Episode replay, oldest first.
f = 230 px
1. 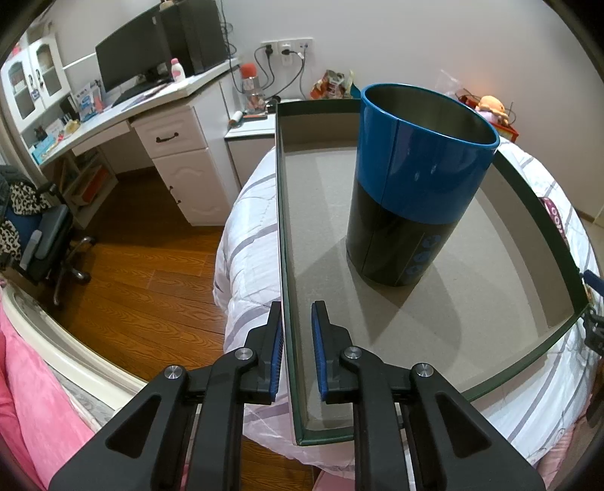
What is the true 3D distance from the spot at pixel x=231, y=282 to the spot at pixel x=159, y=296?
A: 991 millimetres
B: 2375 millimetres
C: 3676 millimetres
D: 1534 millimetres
A
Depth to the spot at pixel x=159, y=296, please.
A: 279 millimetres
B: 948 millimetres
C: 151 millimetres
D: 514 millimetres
B
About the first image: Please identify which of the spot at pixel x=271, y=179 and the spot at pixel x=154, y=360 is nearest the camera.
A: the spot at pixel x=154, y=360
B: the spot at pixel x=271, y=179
B
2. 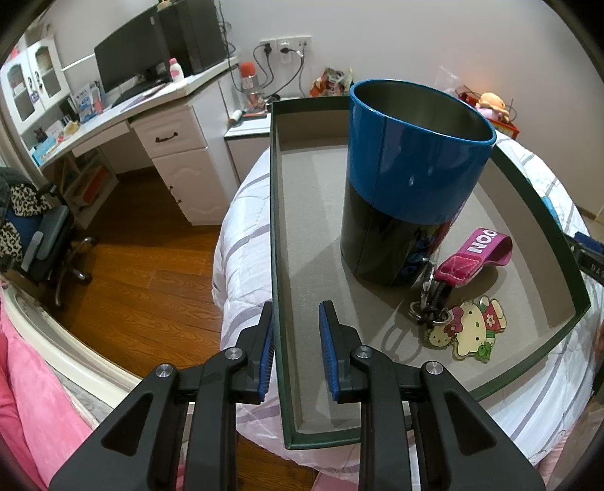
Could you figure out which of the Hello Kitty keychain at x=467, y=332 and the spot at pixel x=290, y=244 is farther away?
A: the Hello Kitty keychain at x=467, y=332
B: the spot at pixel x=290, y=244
B
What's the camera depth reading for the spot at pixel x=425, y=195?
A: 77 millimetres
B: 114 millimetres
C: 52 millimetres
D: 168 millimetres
A
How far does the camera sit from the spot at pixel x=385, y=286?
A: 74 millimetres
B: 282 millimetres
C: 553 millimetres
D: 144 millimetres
D
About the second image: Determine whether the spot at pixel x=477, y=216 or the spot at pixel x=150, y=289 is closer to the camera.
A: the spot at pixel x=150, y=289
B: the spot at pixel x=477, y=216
B
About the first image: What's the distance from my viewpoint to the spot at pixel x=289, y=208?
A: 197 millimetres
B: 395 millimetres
A
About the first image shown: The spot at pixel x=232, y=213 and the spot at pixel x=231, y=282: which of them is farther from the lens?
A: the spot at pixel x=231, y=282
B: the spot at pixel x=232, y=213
B
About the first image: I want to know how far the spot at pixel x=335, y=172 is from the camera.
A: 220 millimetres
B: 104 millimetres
A
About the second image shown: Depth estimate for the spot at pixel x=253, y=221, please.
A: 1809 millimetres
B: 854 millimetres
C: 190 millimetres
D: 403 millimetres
C
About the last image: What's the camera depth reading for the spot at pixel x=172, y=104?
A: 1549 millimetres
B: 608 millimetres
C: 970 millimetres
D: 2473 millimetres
B
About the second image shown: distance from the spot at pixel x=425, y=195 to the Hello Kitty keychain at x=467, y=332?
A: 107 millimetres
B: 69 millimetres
A
